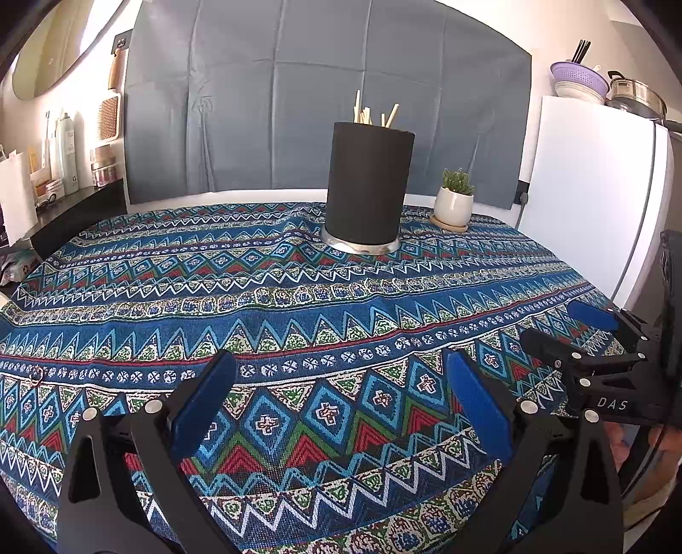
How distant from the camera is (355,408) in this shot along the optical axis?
0.15 meters

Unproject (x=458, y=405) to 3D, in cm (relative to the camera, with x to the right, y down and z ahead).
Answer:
(8.2, 8.9, 15.4)

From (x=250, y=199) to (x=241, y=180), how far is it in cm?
5.3

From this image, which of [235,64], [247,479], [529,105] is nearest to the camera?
[247,479]

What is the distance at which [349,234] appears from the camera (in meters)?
0.34

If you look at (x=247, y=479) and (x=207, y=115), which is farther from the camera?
(x=207, y=115)

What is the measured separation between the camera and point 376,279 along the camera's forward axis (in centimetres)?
28.6

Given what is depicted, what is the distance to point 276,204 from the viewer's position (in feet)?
1.58

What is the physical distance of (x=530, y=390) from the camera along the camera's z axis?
0.16m

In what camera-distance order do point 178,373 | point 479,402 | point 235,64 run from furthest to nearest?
point 235,64 > point 178,373 > point 479,402

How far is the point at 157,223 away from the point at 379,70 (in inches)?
22.91

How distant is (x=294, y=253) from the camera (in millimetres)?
304

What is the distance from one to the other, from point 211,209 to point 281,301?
1.016 feet

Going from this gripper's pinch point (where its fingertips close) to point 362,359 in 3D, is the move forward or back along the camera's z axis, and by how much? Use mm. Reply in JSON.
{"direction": "forward", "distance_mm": 58}

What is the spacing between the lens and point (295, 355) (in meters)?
0.18

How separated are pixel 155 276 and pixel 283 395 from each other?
0.690 ft

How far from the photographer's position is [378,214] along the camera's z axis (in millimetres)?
324

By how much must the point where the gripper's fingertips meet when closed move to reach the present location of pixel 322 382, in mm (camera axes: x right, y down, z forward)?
(-11, 36, 37)

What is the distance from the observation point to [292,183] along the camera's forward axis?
58.8 cm

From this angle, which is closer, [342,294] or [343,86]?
[342,294]

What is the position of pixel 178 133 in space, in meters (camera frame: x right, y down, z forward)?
(-0.368, -0.330, 0.451)

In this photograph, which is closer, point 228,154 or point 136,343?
point 136,343

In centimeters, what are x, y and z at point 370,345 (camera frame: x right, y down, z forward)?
(2.4, 5.3, 20.2)

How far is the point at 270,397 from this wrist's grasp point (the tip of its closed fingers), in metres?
0.06

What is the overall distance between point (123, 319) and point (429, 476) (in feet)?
0.89

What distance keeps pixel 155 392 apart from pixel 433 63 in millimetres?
807

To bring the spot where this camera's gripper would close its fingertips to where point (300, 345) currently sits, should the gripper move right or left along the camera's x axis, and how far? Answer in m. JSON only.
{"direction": "left", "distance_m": 0.030}
